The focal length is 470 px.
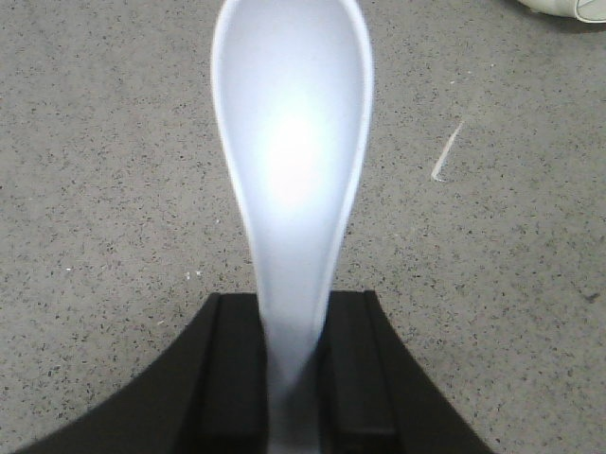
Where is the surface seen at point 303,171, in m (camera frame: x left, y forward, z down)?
(-0.003, 0.102, -0.008)

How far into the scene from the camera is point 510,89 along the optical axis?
452mm

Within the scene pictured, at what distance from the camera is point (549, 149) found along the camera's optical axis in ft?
1.38

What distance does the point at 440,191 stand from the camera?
1.306 ft

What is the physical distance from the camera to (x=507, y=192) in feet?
1.31

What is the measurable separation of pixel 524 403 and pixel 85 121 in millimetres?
414

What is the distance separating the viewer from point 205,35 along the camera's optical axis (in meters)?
0.47

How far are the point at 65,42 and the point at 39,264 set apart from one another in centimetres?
23.3

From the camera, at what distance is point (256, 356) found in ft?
0.29

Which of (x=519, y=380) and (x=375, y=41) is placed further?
(x=375, y=41)

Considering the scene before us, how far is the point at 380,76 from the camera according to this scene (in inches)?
17.91

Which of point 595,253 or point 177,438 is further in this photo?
point 595,253

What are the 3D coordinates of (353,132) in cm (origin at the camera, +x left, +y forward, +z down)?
(-1.3, 10.1, -1.7)

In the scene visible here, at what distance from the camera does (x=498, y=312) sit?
35.1 cm

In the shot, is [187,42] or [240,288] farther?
[187,42]

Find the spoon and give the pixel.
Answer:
[291, 143]

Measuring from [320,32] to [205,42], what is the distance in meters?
0.40

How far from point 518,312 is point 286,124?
0.32 meters
